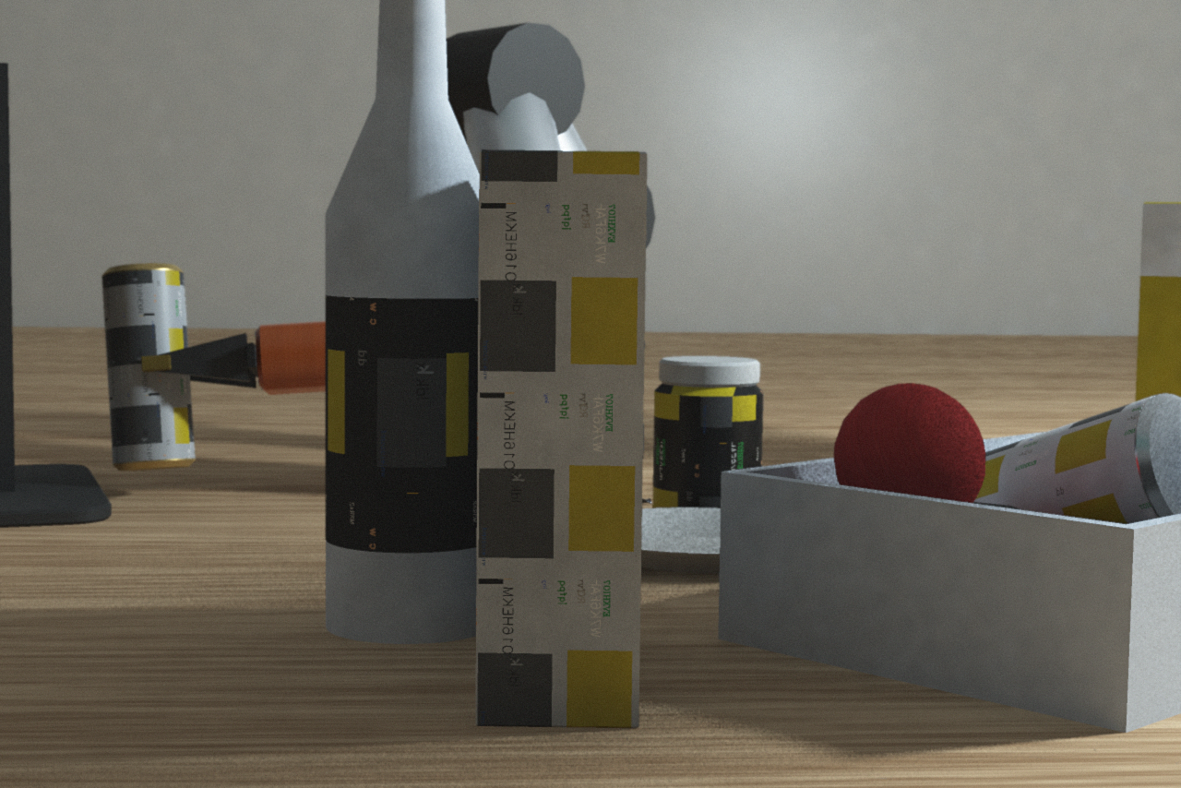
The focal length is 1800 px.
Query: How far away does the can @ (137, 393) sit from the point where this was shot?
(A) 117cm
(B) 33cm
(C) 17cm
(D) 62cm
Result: (A) 117cm
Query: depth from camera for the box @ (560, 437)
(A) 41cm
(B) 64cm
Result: (B) 64cm
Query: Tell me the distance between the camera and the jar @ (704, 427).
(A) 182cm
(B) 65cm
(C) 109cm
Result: (C) 109cm
